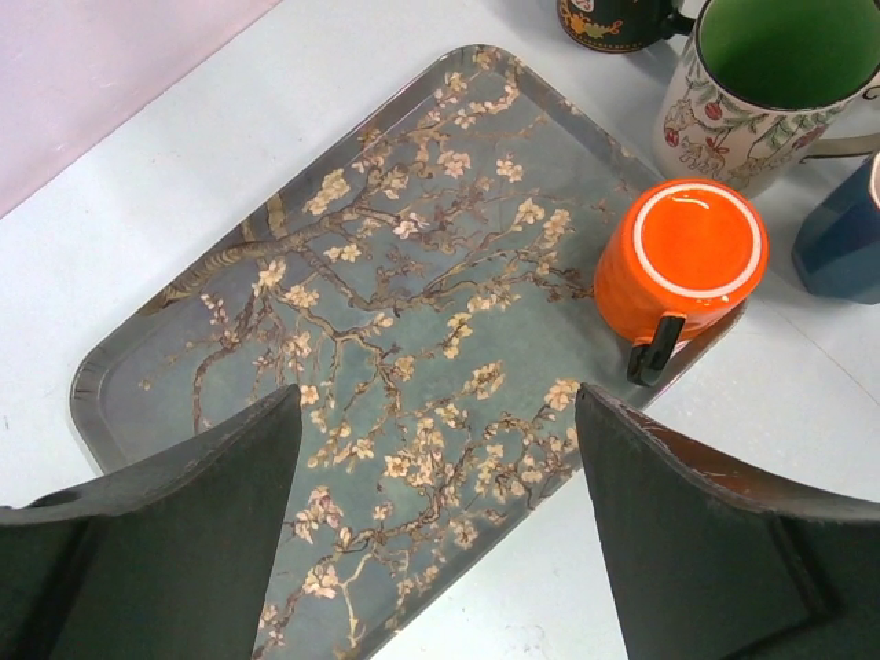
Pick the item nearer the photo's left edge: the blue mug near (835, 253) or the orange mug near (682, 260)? the orange mug
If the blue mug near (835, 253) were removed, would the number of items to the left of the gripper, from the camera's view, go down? no
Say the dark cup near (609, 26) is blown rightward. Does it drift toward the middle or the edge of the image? the edge
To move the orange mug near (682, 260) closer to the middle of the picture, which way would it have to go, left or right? left
